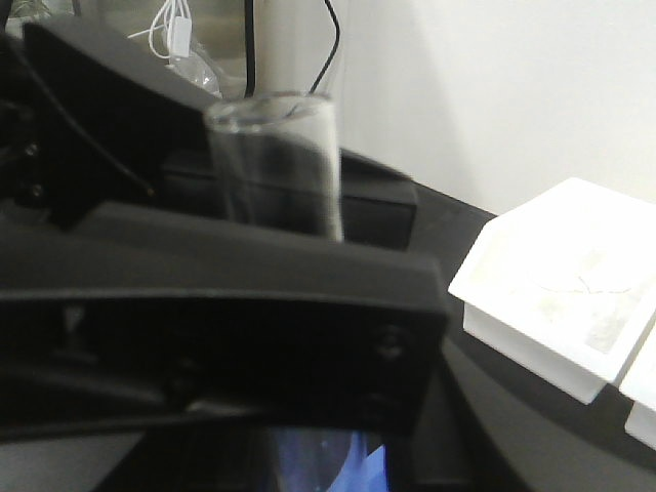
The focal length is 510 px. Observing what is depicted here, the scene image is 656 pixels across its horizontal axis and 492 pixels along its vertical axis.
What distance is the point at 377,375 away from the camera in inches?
2.55

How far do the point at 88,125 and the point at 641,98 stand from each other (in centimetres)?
62.8

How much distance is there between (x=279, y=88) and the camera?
105.8 cm

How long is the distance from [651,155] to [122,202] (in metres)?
0.63

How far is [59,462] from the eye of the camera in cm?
38.8

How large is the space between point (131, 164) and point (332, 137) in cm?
5.5

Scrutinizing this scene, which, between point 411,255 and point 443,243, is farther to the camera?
point 443,243

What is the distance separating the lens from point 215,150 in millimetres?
86

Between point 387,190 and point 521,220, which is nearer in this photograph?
point 387,190

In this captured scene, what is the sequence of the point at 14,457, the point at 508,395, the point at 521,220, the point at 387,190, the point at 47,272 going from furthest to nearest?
the point at 521,220
the point at 14,457
the point at 387,190
the point at 508,395
the point at 47,272

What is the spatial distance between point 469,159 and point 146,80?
70.5 cm

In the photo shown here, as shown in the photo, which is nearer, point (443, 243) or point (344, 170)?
point (344, 170)

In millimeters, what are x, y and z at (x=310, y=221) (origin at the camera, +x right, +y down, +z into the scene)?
(-3, -1, 87)

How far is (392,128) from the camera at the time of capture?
0.86 meters

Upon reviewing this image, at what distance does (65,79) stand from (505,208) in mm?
708

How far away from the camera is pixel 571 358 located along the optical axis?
1.375 feet

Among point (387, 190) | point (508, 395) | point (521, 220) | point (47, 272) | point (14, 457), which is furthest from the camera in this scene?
point (521, 220)

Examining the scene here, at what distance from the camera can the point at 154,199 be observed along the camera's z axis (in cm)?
11.9

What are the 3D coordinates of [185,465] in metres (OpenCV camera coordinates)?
(-0.022, 0.037, 0.079)

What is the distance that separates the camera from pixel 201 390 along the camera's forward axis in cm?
6.3

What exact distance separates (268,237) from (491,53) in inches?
27.97

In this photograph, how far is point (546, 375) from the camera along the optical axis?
45.2 centimetres

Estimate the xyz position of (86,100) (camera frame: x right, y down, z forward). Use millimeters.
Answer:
(-54, -29, 115)
